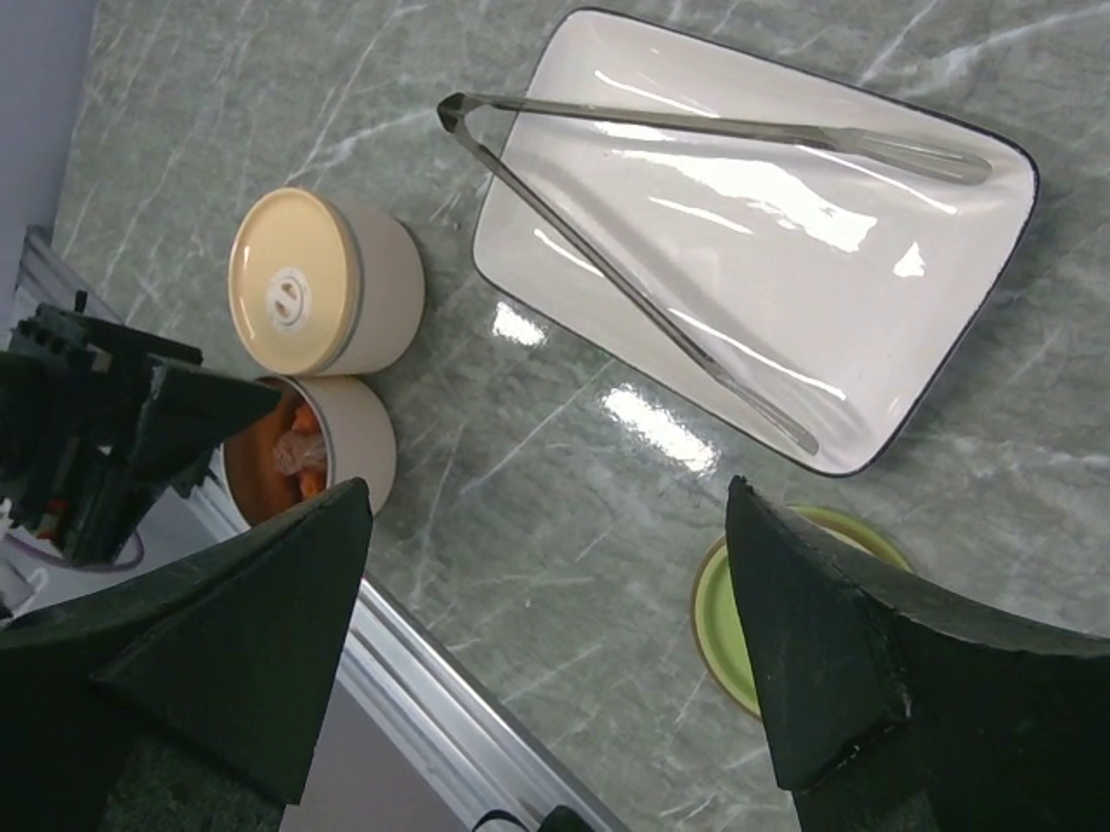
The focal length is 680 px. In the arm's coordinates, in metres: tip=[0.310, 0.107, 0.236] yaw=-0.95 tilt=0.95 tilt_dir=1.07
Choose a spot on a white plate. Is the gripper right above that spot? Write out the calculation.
White plate: at (829, 276)
Where the gripper would land: (780, 433)
Error right in the image: about 0.020 m
Error up in the image: about 0.071 m
Image right, in the arm's axes = (cos(yaw), sin(yaw)) = (cos(-0.95), sin(-0.95)) = (0.582, -0.813)
Image up, in the arm's axes = (-sin(yaw), cos(yaw)) = (0.813, 0.582)
Move = error right * image right + error up * image up = 0.020 * (0.582, -0.813) + 0.071 * (0.813, 0.582) = (0.069, 0.025) m
Target = tip + move = (0.310, 0.107) + (0.069, 0.025) = (0.379, 0.132) m
Length of the move = sqrt(0.069^2 + 0.025^2) = 0.073 m
Lined up (within 0.02 m)? 0.073 >= 0.02, so no
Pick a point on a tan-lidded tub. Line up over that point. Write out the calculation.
Tan-lidded tub: at (325, 273)
Where the gripper would land: (780, 433)
Error right in the image: about -0.256 m
Error up in the image: about 0.089 m
Image right, in the arm's axes = (cos(yaw), sin(yaw)) = (cos(-0.95), sin(-0.95)) = (0.582, -0.813)
Image up, in the arm's axes = (-sin(yaw), cos(yaw)) = (0.813, 0.582)
Move = error right * image right + error up * image up = -0.256 * (0.582, -0.813) + 0.089 * (0.813, 0.582) = (-0.077, 0.260) m
Target = tip + move = (0.310, 0.107) + (-0.077, 0.260) = (0.233, 0.367) m
Length of the move = sqrt((-0.077)^2 + 0.260^2) = 0.271 m
Lined up before moving (within 0.02 m)? 0.271 >= 0.02, so no
